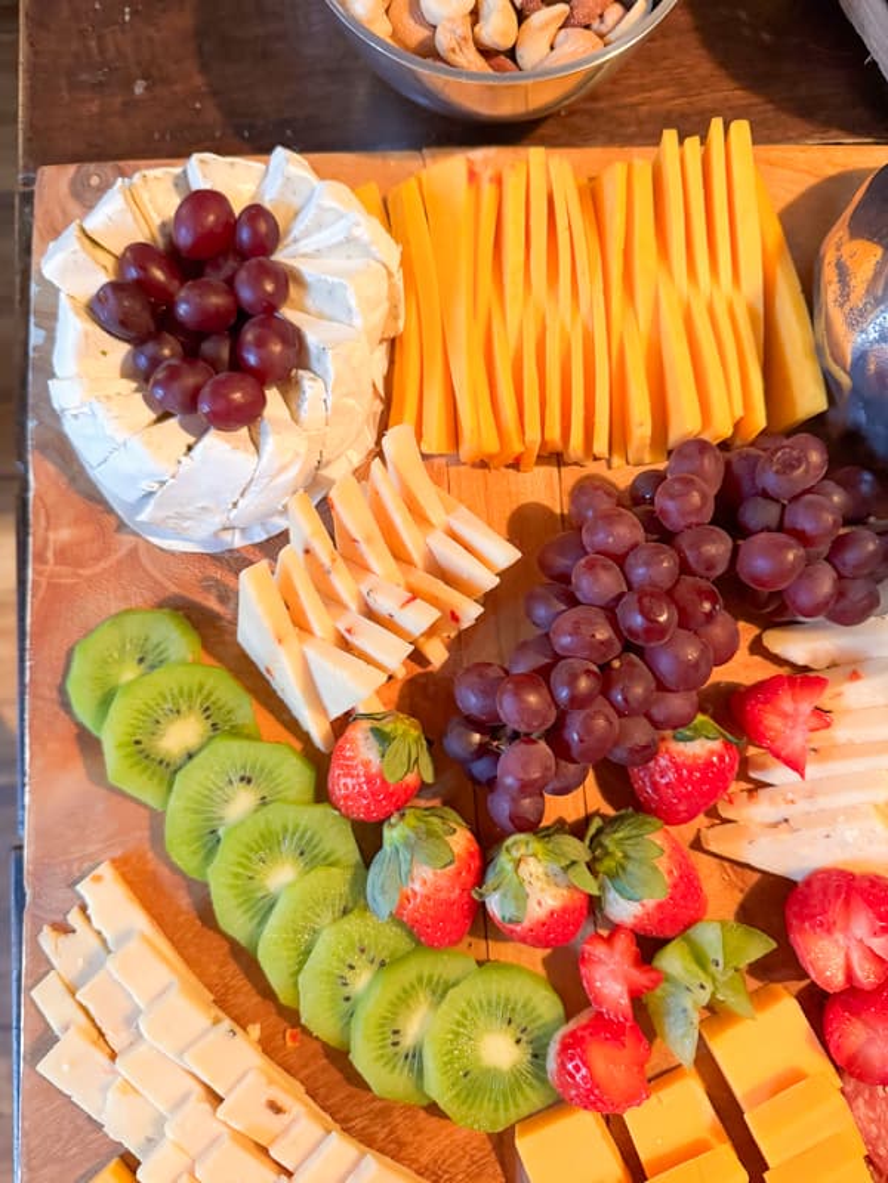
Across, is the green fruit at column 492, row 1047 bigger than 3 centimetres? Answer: yes
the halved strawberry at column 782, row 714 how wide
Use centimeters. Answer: 3.0 centimetres
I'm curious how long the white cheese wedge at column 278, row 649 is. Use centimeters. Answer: 6.0 centimetres
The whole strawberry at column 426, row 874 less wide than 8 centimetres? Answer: yes
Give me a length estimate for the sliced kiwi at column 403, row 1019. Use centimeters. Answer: 4.5 centimetres
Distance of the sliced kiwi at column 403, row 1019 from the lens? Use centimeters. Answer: 47.3 centimetres
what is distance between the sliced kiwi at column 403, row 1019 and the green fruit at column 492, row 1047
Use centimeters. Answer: 2.8 centimetres
